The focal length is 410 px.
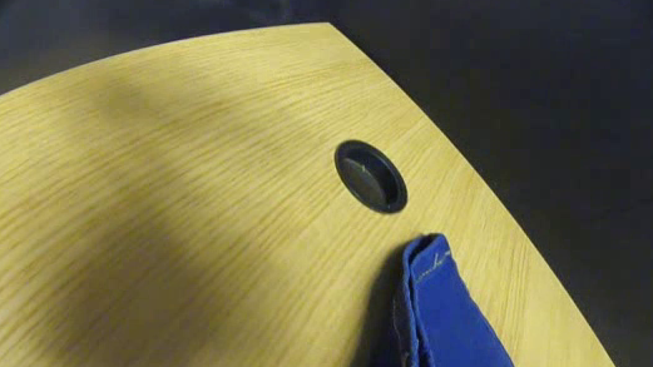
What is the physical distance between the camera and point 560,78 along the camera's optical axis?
267 mm

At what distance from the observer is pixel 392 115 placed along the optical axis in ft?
1.04

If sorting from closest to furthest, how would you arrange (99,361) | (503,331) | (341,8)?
(99,361)
(503,331)
(341,8)

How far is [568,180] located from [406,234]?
18.0 centimetres

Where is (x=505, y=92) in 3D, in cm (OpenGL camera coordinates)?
(14.0, 9.3, -30.1)

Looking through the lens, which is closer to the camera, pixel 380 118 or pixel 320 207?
pixel 320 207

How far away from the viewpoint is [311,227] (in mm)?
190

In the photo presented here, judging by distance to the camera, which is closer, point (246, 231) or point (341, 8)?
point (246, 231)

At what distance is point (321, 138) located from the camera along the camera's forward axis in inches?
9.46

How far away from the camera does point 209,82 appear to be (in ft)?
0.70

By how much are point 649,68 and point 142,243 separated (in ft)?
1.10

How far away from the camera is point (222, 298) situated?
0.461 ft

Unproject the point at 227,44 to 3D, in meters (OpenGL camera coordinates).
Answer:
(-0.066, 0.107, -0.246)

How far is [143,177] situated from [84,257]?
46mm

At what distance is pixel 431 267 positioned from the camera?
0.20 metres

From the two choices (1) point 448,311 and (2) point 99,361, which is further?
(1) point 448,311

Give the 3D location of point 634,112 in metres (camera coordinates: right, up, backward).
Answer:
(0.227, 0.082, -0.241)

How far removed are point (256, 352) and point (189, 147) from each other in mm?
106

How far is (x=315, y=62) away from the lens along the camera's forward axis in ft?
0.96

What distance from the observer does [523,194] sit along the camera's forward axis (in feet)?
1.11

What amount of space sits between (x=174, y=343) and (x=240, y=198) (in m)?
0.08

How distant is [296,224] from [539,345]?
0.23 m

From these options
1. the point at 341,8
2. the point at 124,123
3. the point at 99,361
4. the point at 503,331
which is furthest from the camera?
the point at 341,8
